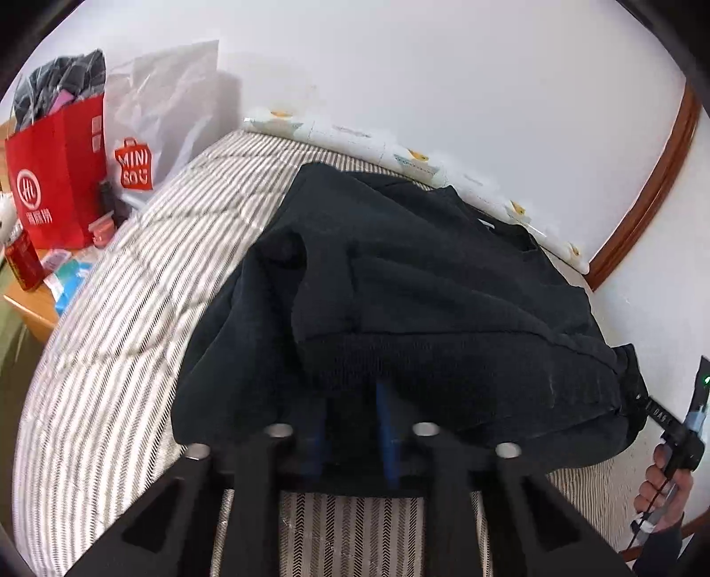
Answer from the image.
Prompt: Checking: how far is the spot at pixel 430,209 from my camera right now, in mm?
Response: Looks like 316 mm.

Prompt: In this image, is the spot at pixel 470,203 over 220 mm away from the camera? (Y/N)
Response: Y

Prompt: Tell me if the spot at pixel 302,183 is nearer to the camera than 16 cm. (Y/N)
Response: N

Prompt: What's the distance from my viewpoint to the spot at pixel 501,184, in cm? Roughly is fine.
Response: 46 cm or so.

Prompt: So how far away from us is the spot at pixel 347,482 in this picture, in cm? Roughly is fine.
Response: That's 11 cm.

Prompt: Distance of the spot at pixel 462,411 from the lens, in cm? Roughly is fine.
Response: The camera is 12 cm from the spot at pixel 462,411.

